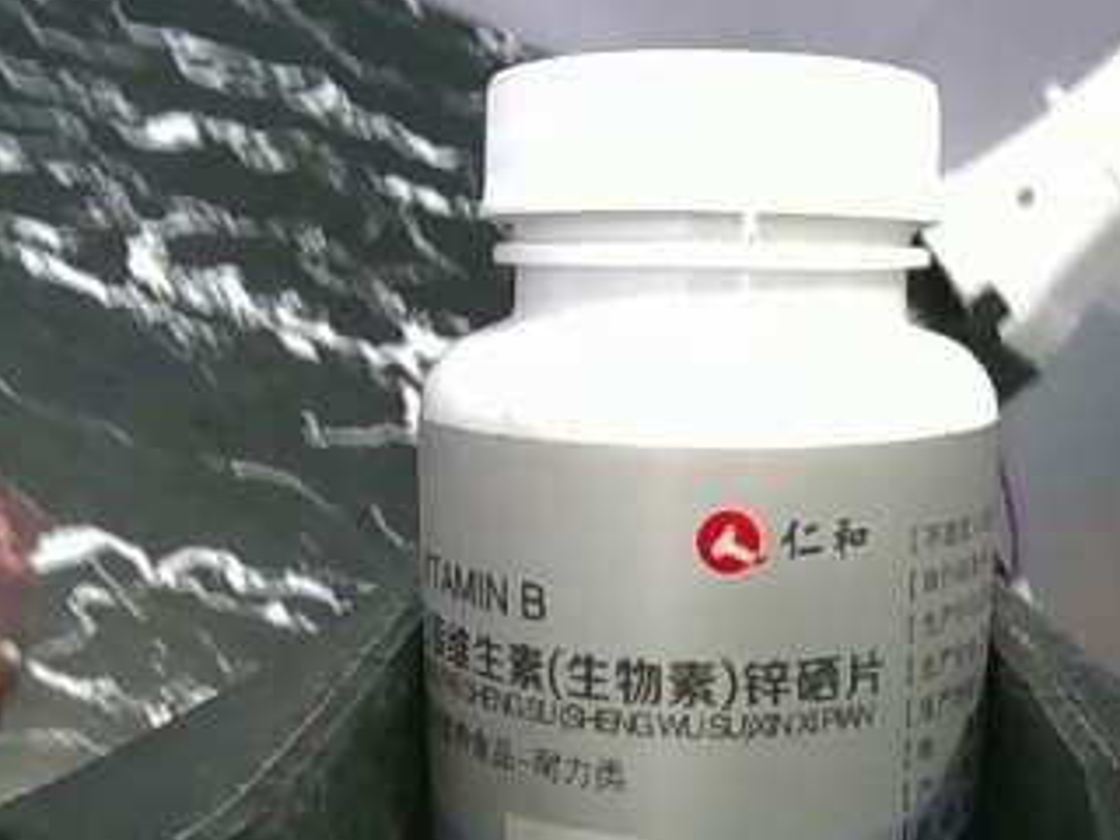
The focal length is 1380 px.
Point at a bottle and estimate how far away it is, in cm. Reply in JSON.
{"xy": [715, 474], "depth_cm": 9.7}
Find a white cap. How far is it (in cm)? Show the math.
Pixel: (596, 131)
Edges: (488, 133), (940, 137)
Size in pixels = sqrt((940 - 488)^2 + (137 - 133)^2) = 452 px
True size ≈ 3.6 cm
Depth = focal length * true size / size in pixels = 1380 * 3.6 / 452 = 11.0 cm
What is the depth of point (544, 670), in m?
0.10
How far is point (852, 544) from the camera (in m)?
0.10
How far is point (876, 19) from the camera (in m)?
0.75
